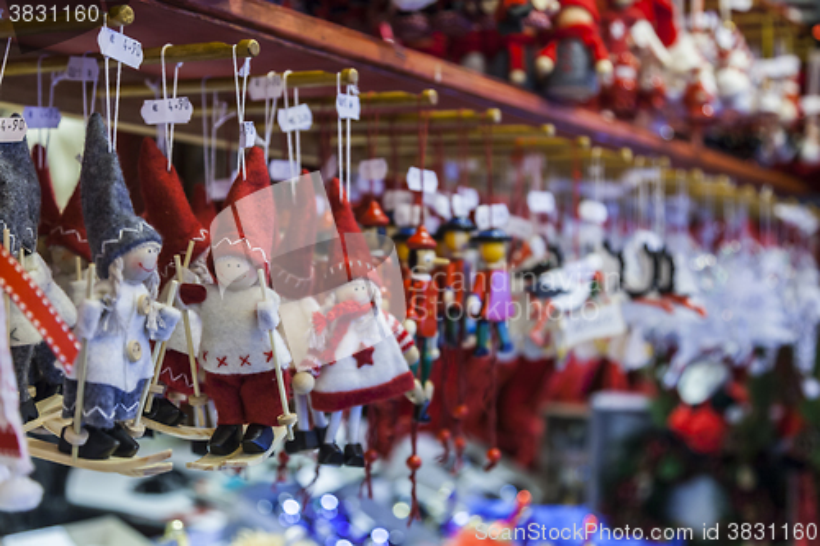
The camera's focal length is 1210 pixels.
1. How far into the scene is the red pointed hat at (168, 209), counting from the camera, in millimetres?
Approximately 535 millimetres.
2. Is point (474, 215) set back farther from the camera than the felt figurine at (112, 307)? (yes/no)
Yes
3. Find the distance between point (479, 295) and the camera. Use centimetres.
About 68.5 centimetres.
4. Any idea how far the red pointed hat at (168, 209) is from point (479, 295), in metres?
Looks like 0.213 metres.
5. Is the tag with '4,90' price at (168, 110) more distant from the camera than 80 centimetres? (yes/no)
No
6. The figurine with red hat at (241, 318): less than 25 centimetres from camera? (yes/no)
No
